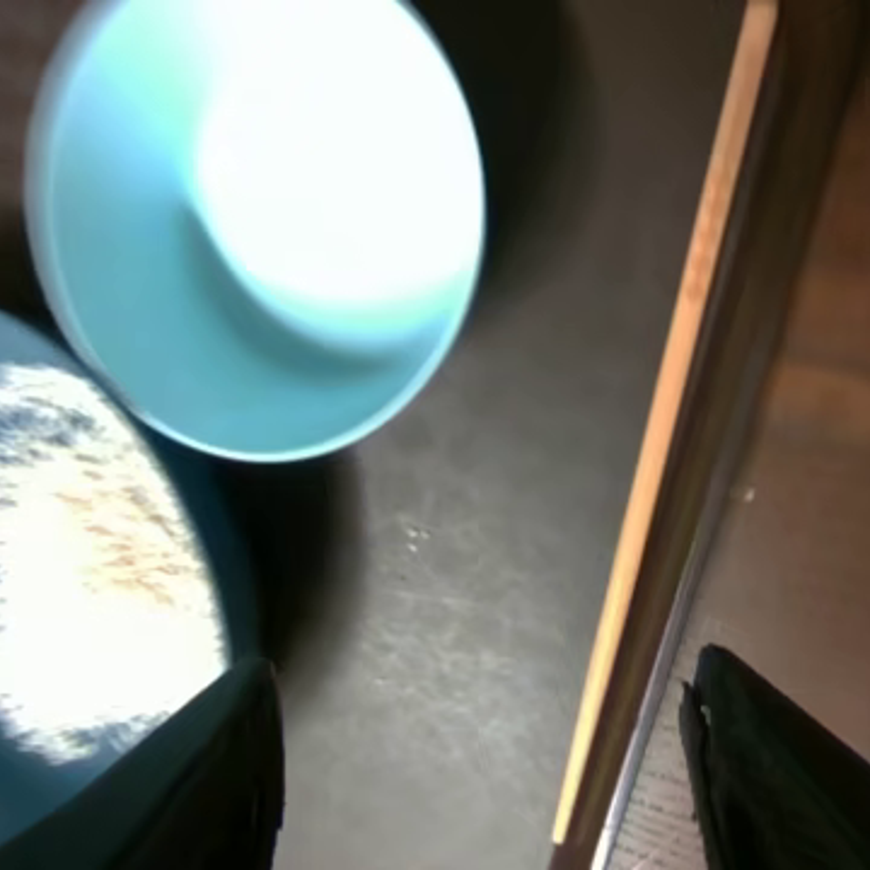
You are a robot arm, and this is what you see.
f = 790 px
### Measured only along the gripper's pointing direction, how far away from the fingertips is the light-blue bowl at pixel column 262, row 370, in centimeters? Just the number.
14.5

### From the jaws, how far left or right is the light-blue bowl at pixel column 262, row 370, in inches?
left: 2.5

